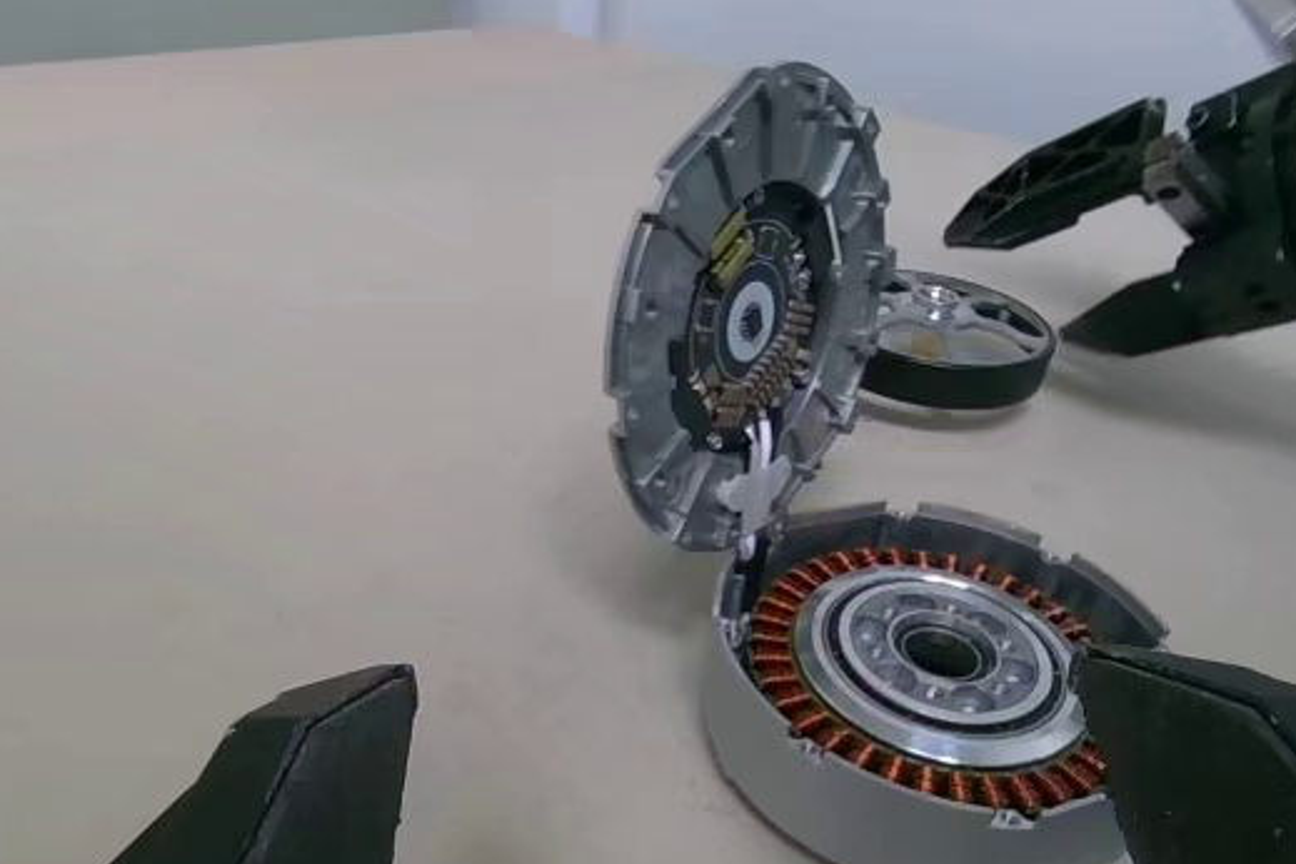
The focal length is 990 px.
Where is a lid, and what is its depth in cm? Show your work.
Pixel: (757, 265)
Endpoints: (680, 546), (817, 68)
Size in the image = √((817 − 680)² + (546 − 68)²) = 497 px
True size ≈ 8.6 cm
Depth = focal length × true size ÷ size in the image = 990 × 8.6 ÷ 497 = 17.1 cm
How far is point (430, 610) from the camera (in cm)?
21.4
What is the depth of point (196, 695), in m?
0.187
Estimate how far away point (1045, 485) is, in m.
0.289
